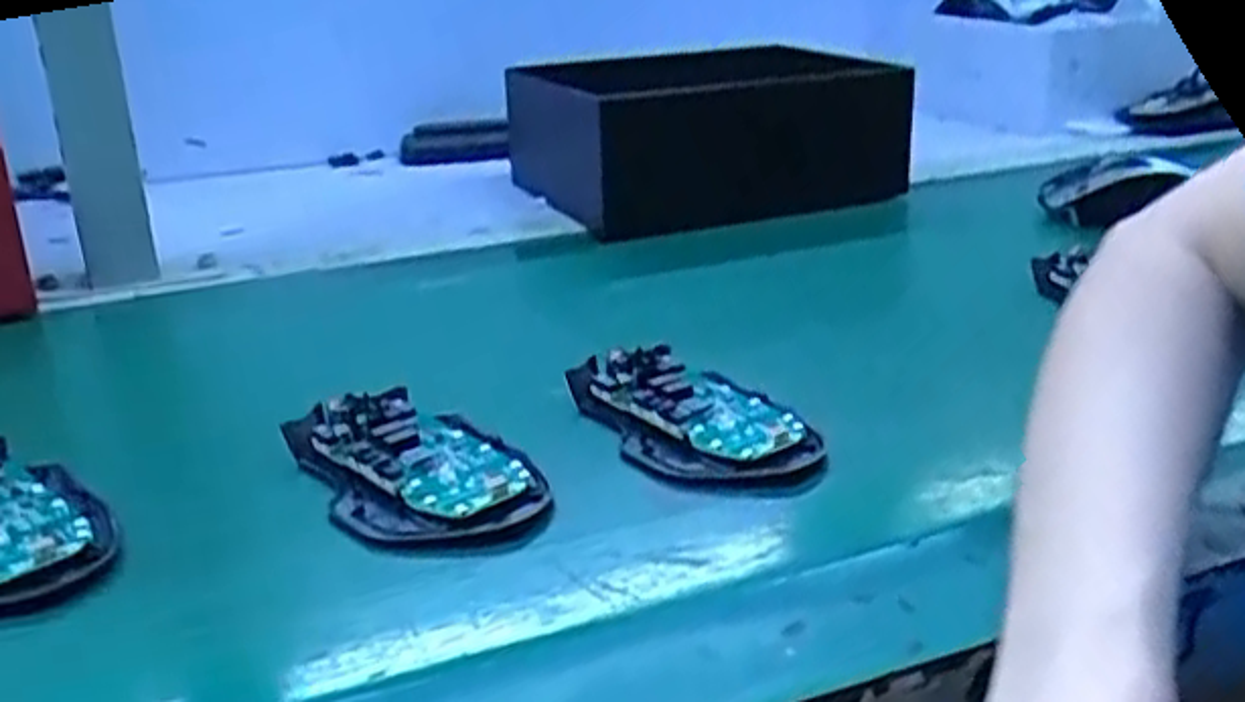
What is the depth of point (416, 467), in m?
0.417
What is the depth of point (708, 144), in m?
0.746
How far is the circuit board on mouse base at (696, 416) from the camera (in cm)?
46.7
